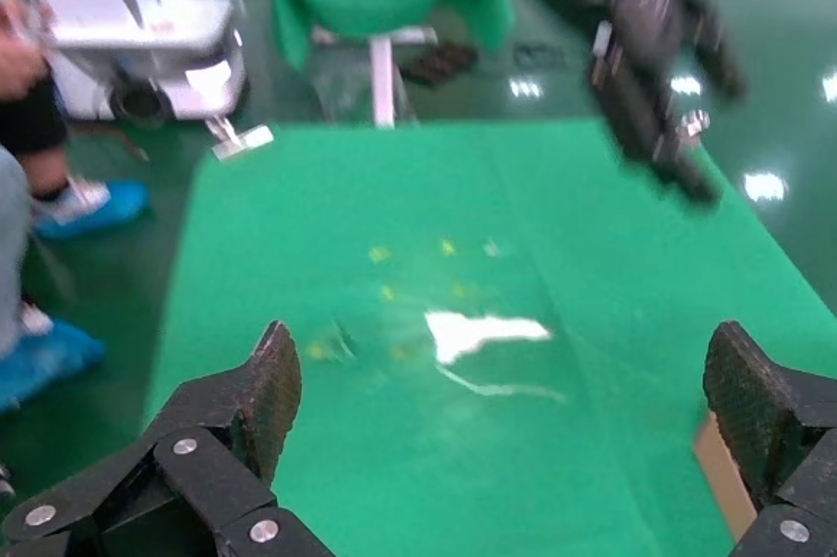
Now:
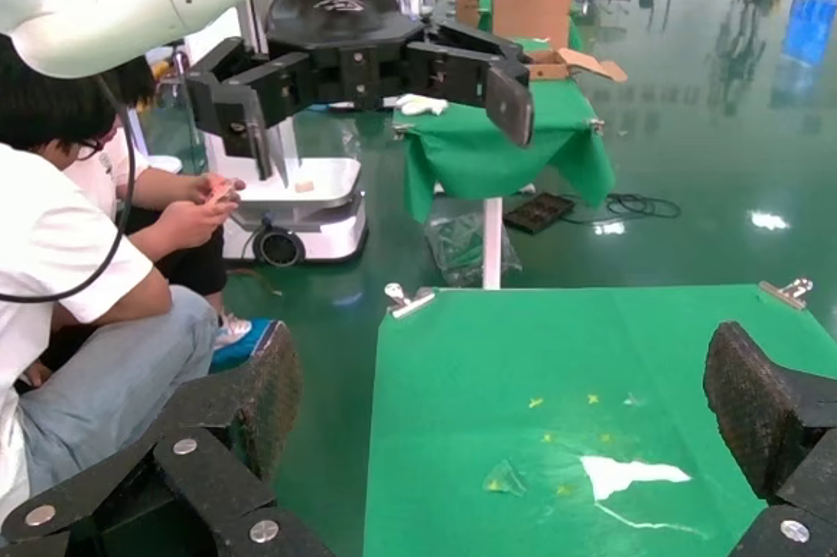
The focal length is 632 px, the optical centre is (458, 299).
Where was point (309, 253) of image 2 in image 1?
[177, 108]
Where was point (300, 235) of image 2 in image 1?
[164, 87]
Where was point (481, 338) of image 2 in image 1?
[322, 182]
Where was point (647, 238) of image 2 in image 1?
[553, 93]
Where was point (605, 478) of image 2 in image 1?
[451, 337]
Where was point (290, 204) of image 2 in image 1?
[146, 47]
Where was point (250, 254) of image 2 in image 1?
[106, 109]
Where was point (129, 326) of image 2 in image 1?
out of view
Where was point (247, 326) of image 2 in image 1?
[104, 193]
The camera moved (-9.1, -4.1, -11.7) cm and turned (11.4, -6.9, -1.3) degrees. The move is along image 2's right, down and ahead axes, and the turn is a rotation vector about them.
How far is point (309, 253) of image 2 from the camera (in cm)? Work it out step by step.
In image 1: (177, 108)
Lens distortion: small
With the camera's turn undone = (177, 108) rotated by (-11.4, 6.9, 1.3) degrees = (275, 239)
Disparity in x = 275 - 309 = -34 px
Pixels from centre = 275 - 458 = -183 px
Depth = (focal length · move right - pixels from centre · move ahead) / disparity = (632 · (-9.1) - (-183) · (-11.7)) / (-34) = (-5751.2 - 2141.1) / (-34) = -7892.3 / (-34) = 232.1 cm
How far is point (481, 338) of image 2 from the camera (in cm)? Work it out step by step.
In image 1: (322, 182)
Lens distortion: small
With the camera's turn undone = (322, 182) rotated by (-11.4, 6.9, 1.3) degrees = (403, 308)
Disparity in x = 403 - 481 = -78 px
Pixels from centre = 403 - 458 = -55 px
Depth = (focal length · move right - pixels from centre · move ahead) / disparity = (632 · (-9.1) - (-55) · (-11.7)) / (-78) = (-5751.2 - 643.5) / (-78) = -6394.7 / (-78) = 82.0 cm
